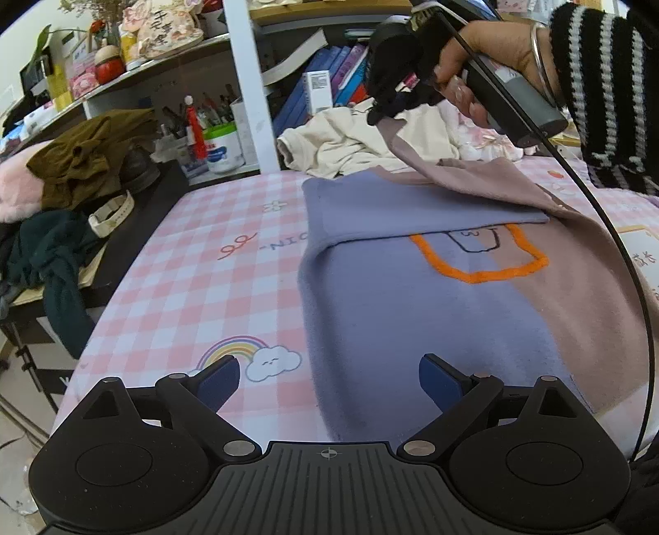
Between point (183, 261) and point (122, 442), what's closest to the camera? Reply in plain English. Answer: Point (122, 442) is nearer.
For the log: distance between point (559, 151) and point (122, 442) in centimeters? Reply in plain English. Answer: Roughly 85.8 cm.
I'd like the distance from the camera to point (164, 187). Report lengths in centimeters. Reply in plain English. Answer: 49.7 cm, roughly.
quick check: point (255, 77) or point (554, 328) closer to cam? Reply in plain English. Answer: Going with point (554, 328).
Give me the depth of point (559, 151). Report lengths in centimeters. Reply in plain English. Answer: I'd say 54.2 cm.
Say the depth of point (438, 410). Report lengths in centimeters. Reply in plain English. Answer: Approximately 18.0 cm.
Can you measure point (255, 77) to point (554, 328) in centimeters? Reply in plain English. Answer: Straight line: 56.4 cm.
